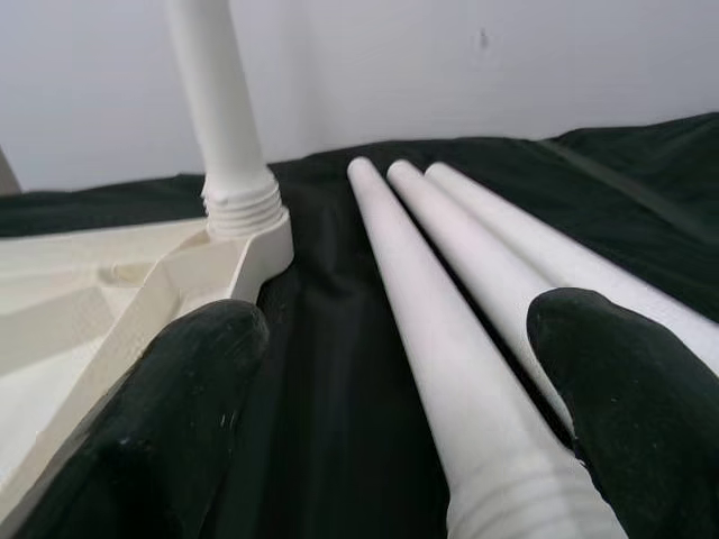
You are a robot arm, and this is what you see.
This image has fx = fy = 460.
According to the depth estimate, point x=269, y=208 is 32.2cm from the camera.
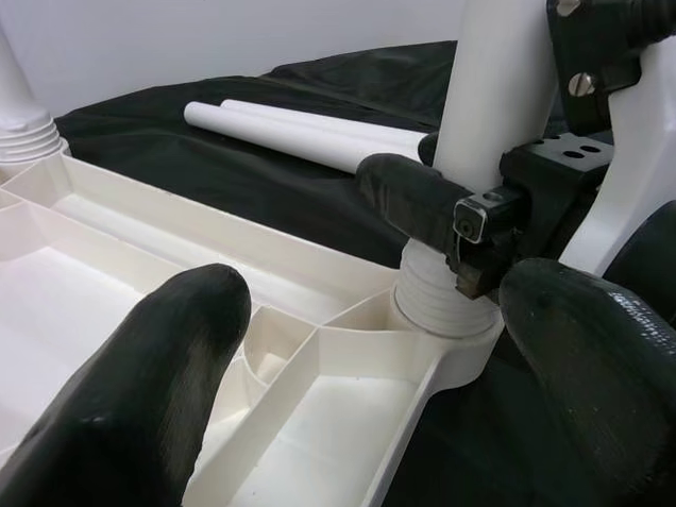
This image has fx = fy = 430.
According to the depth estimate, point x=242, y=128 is 46.4cm from the camera.
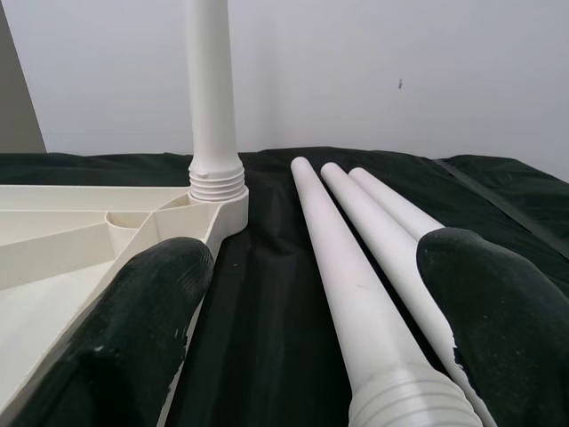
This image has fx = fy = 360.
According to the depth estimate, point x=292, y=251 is 33.3cm from the camera.
